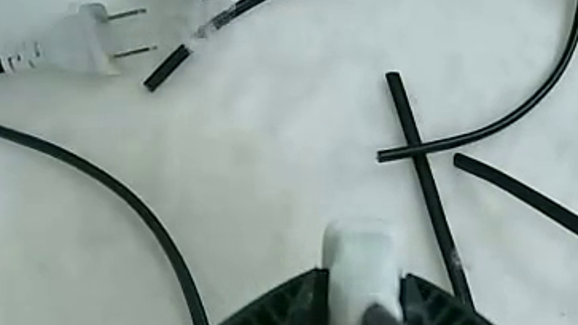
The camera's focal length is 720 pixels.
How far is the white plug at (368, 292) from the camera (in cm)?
12.3
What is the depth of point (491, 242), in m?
0.219
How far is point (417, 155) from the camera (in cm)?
22.8
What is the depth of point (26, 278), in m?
0.218
